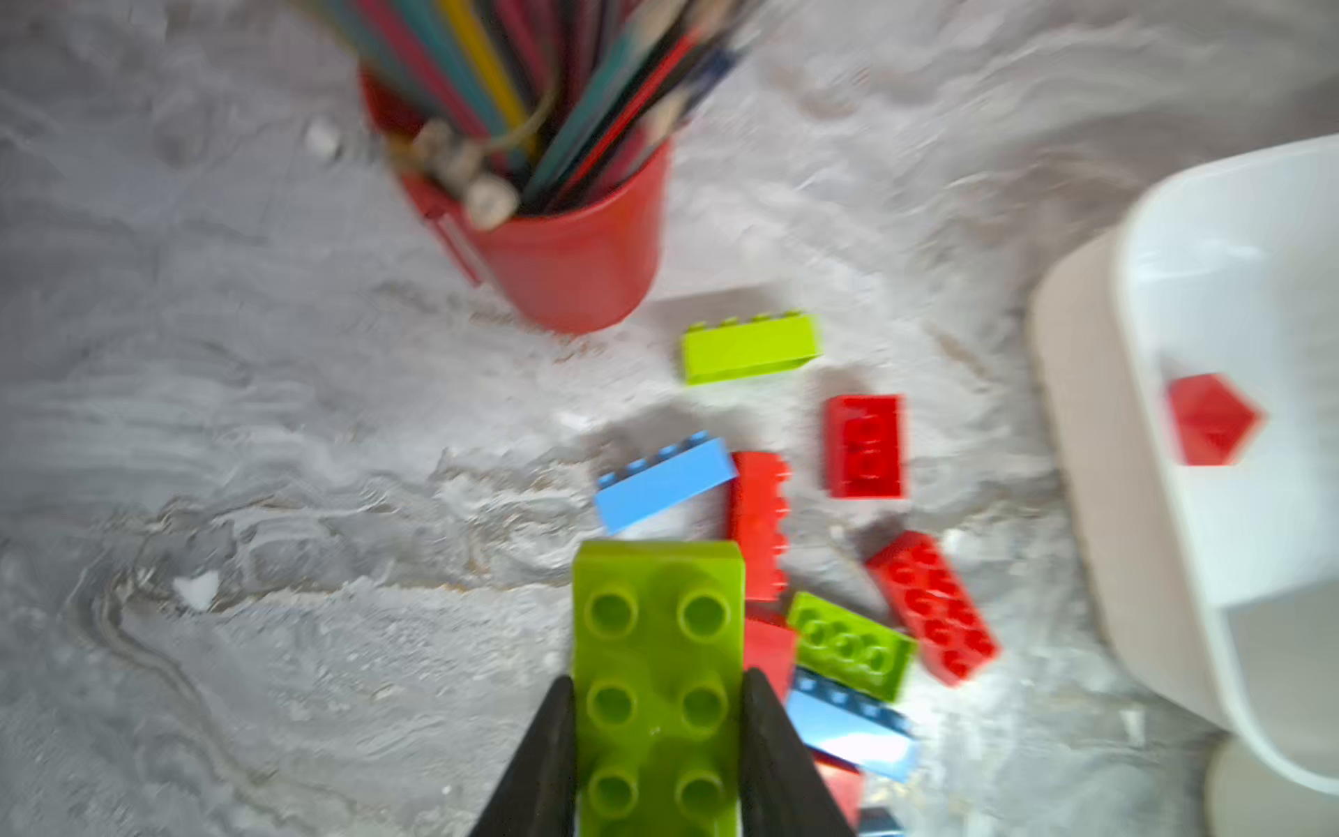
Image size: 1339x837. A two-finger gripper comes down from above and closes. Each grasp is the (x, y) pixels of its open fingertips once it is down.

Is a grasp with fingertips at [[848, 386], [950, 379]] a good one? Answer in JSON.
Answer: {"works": false, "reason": "finger_hits_object"}

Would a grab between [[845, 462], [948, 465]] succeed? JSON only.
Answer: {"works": false, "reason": "finger_hits_object"}

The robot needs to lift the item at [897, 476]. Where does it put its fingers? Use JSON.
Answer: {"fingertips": [[804, 447], [908, 448]]}

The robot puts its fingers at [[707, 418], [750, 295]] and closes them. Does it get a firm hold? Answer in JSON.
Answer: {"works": true}

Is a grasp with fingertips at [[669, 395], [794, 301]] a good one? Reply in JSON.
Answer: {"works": true}

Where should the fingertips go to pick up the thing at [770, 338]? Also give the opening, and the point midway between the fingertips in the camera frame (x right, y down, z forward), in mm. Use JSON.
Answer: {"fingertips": [[695, 432], [772, 282]], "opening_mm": 86, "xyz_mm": [41, -37, 245]}

